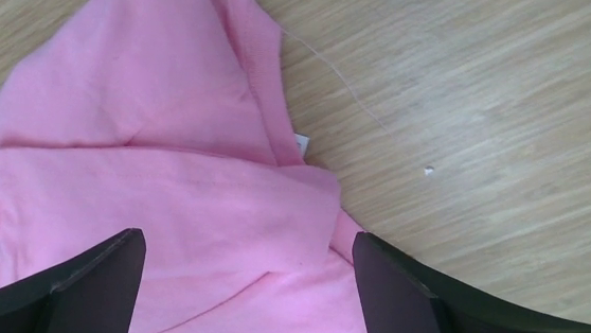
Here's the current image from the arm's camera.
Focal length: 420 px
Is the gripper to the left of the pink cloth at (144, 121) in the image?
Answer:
Nope
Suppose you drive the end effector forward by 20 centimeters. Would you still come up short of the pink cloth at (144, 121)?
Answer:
Nope
